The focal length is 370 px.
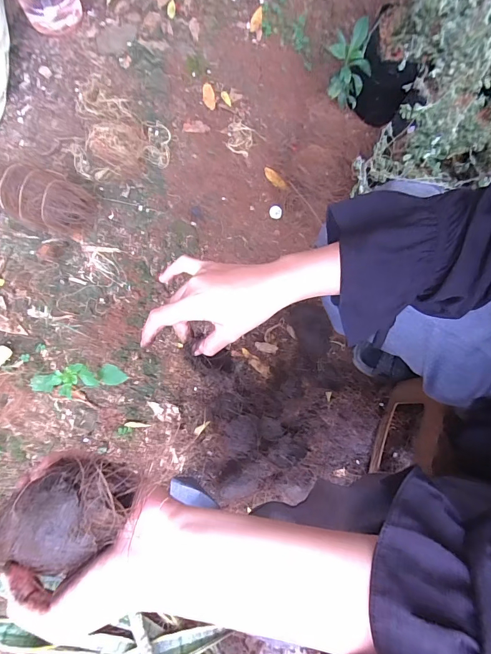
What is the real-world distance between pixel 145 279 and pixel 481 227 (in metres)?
0.53

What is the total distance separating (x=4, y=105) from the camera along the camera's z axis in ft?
2.37

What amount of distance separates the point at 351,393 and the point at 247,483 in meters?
0.27

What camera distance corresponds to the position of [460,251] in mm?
326

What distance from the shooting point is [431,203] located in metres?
0.36

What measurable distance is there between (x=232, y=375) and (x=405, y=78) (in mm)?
685

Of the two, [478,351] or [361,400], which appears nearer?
[478,351]

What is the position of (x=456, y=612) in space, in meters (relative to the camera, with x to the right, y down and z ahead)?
(0.116, 0.157, 0.191)

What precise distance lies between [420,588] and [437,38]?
2.824 ft

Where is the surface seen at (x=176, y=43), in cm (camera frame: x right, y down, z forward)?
(-13.6, -55.5, 76.1)

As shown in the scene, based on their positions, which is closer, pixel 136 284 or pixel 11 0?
pixel 136 284

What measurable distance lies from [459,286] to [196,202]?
0.53m

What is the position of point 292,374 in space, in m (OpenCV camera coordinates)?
(0.093, 0.097, 0.723)

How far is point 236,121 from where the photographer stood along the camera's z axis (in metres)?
0.78

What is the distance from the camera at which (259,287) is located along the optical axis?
33.0 centimetres

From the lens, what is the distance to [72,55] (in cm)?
76.1

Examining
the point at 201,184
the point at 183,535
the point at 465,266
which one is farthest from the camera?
the point at 201,184

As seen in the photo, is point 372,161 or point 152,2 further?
point 152,2

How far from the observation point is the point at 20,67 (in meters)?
0.77

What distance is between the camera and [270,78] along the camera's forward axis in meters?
0.82

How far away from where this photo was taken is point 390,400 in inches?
28.16

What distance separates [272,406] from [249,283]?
16.31 inches

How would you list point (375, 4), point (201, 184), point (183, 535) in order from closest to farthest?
point (183, 535)
point (201, 184)
point (375, 4)
